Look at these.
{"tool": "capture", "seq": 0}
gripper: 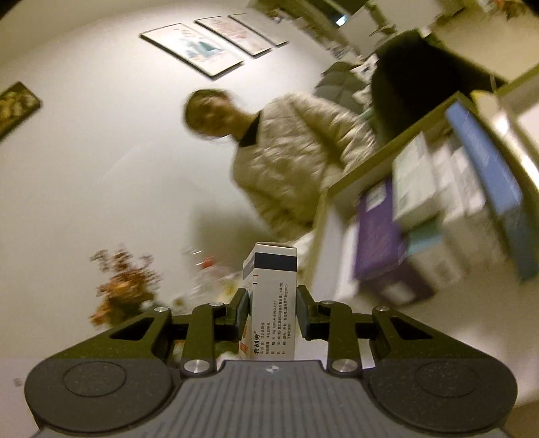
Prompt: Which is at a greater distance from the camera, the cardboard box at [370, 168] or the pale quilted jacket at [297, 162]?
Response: pale quilted jacket

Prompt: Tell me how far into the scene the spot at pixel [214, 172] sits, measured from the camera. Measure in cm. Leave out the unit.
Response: 111.6

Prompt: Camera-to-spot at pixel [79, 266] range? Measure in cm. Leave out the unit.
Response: 66.2

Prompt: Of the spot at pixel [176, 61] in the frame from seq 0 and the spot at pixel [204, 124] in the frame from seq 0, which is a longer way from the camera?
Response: spot at pixel [176, 61] in the frame from seq 0

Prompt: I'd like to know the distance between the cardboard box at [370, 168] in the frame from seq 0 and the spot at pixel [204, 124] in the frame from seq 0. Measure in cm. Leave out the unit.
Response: 60.6

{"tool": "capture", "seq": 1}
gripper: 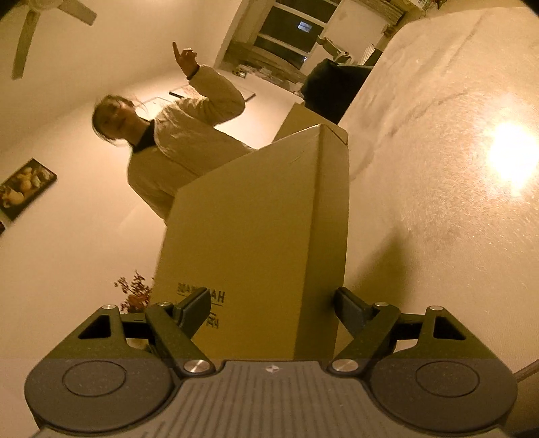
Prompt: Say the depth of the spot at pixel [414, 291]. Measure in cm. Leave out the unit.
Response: 15.4

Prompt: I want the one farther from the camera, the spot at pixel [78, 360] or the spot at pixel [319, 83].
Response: spot at pixel [319, 83]

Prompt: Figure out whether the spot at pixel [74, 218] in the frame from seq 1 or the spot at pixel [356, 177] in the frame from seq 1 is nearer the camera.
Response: spot at pixel [356, 177] in the frame from seq 1

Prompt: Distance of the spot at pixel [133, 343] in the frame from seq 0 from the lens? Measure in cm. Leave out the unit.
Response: 6.0

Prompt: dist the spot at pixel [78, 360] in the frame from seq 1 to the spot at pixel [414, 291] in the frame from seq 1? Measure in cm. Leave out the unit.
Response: 18.7

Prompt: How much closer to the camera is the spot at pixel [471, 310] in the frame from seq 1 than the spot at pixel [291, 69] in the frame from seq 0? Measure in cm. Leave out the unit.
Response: 199.1

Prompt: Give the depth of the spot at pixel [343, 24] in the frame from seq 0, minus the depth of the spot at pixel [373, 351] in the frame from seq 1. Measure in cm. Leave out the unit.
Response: 301.0

